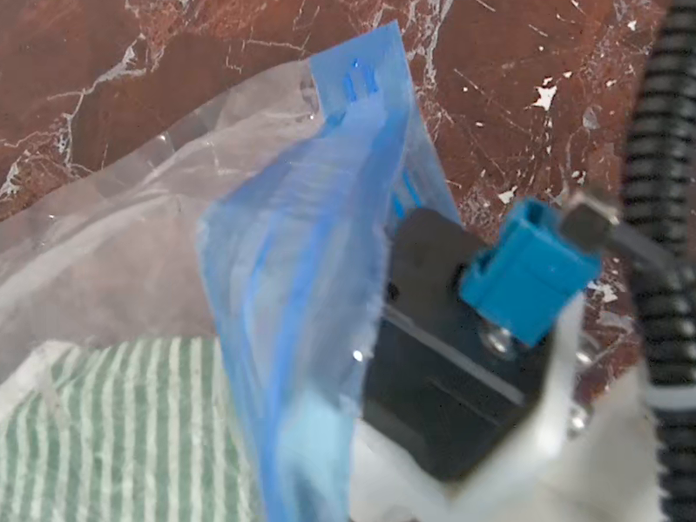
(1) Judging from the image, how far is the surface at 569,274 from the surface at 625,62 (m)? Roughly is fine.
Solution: The distance is about 0.24 meters.
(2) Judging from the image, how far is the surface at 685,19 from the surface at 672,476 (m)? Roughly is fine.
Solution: The distance is about 0.06 meters.
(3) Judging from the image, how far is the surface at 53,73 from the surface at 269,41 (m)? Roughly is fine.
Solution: The distance is about 0.13 meters.
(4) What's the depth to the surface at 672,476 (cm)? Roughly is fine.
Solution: I'd say 8 centimeters.
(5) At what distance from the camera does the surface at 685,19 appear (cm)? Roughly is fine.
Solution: Maybe 9 centimeters.
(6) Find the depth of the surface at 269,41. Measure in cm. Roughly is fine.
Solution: Its depth is about 31 centimeters.
